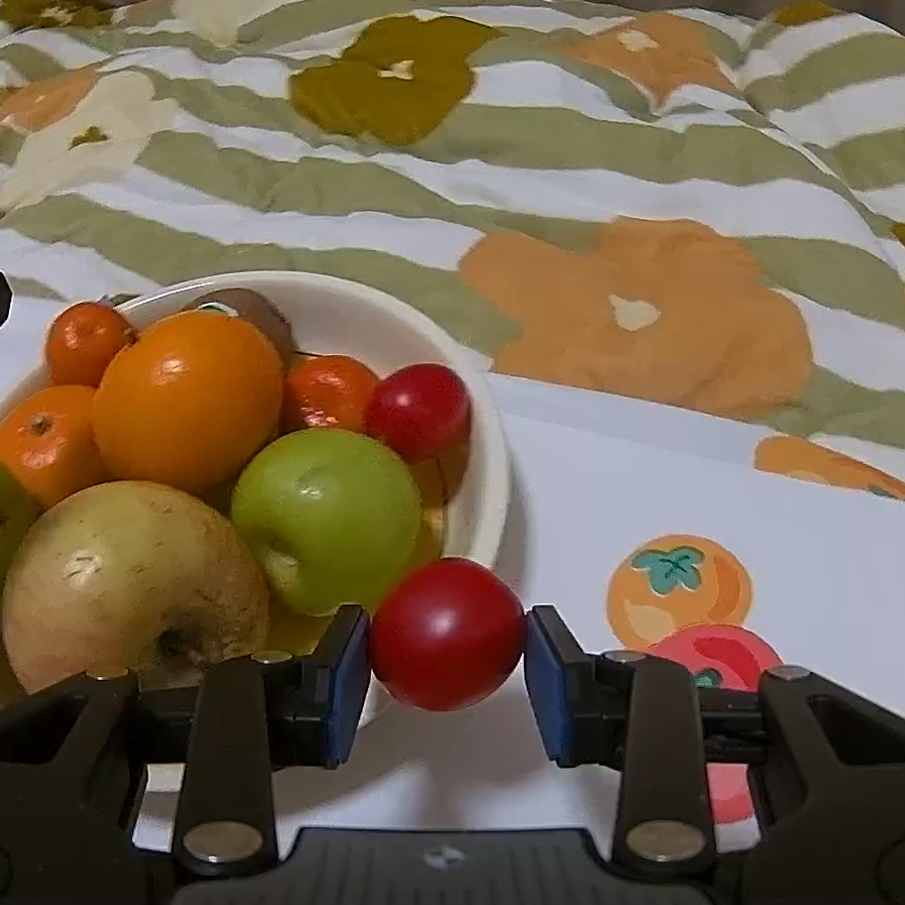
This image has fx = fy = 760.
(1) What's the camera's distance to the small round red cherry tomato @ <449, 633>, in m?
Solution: Approximately 0.129 m.
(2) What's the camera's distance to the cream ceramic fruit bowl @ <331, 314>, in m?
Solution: Approximately 0.276 m.
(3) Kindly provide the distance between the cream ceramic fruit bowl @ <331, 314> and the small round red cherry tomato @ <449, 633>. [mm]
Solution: Approximately 174 mm.
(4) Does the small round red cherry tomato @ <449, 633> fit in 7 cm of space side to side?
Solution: Yes.
